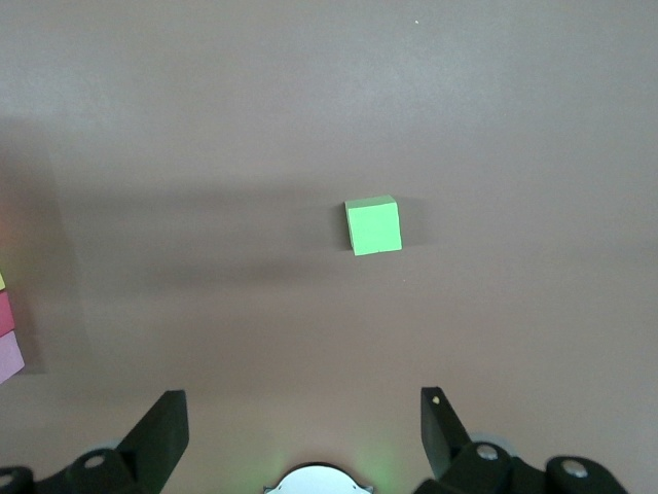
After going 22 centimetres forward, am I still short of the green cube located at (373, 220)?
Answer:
yes
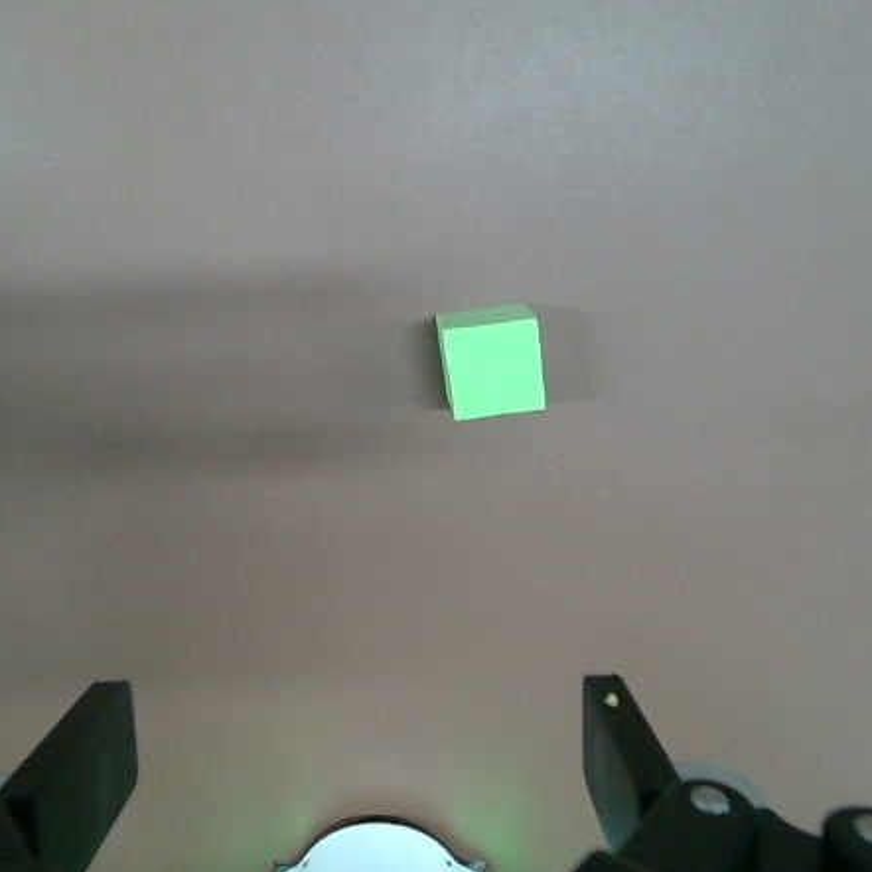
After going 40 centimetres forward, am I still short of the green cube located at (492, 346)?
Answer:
no
